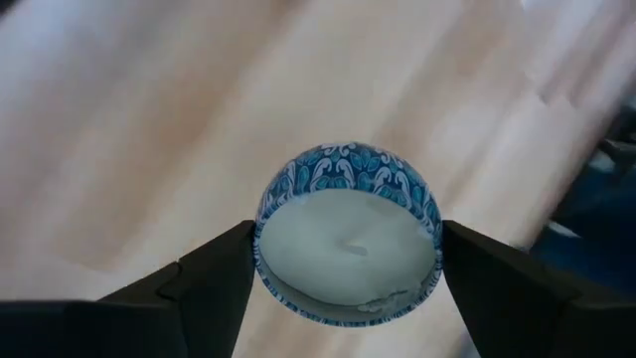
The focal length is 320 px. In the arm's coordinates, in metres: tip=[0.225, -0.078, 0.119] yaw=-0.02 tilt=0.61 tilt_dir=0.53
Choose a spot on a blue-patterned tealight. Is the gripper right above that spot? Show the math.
Blue-patterned tealight: pixel (348, 234)
Spot straight below the gripper: (350, 240)
Offset right in the picture ≈ -0.008 m
Offset up in the picture ≈ 0.004 m
Picture right, in the arm's axes = (cos(yaw), sin(yaw)) = (cos(-0.02), sin(-0.02)) = (1.000, -0.020)
Picture up, in the arm's axes = (-sin(yaw), cos(yaw)) = (0.020, 1.000)
Move = offset right × picture right + offset up × picture up = -0.008 × (1.000, -0.020) + 0.004 × (0.020, 1.000) = (-0.008, 0.004) m
Goal = tip + move = (0.225, -0.078) + (-0.008, 0.004) = (0.217, -0.074) m
Distance to move = √((-0.008)² + 0.004²) = 0.009 m
Lined up (within 0.02 m)? 0.009 < 0.02, so yes
